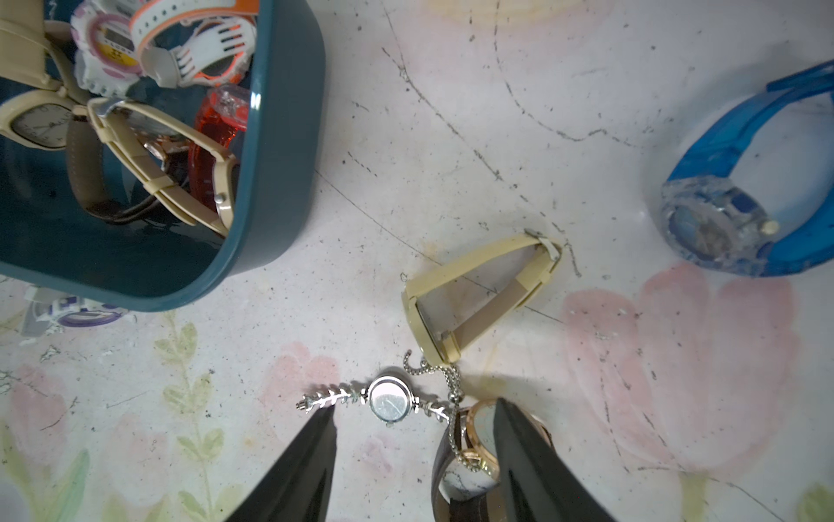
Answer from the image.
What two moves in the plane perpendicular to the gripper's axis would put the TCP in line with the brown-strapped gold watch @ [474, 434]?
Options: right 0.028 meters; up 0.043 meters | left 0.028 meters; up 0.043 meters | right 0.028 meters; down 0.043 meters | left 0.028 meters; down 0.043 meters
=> right 0.028 meters; down 0.043 meters
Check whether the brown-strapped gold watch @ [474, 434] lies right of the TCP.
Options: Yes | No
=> Yes
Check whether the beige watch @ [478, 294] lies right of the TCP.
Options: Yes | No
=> Yes
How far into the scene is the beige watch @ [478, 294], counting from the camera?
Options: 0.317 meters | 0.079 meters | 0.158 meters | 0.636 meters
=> 0.158 meters
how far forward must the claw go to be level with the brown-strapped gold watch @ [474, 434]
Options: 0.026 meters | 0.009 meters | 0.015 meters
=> 0.026 meters
